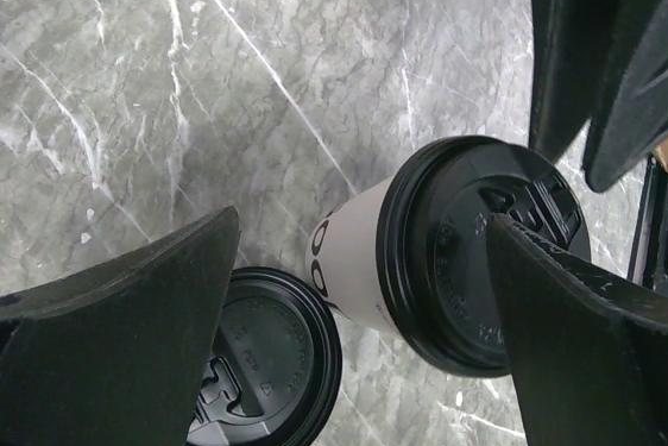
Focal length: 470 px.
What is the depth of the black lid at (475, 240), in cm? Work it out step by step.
Real span ≈ 8.2 cm
Opposite edges: (406, 339), (536, 154)
Span in pixels = √((536 - 406)² + (339 - 154)²) = 226 px
Distance = focal length · real span / span in pixels = 470 · 8.2 / 226 = 17.1 cm
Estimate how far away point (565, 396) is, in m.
0.09
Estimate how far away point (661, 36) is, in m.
0.14
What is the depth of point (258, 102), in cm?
26.0
